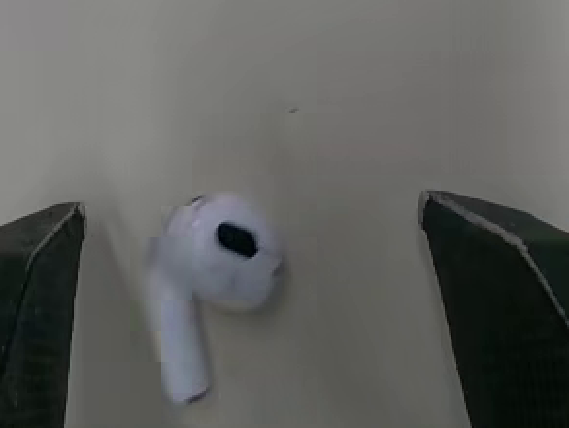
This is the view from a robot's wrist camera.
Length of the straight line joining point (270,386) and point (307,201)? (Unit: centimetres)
2.7 cm.
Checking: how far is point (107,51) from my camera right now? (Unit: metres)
0.103 m.
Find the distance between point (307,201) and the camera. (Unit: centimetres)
10.8 cm.
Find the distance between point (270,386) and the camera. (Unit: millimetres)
110 mm.
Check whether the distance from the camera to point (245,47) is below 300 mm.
Yes.
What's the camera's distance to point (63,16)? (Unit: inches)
4.0 in.
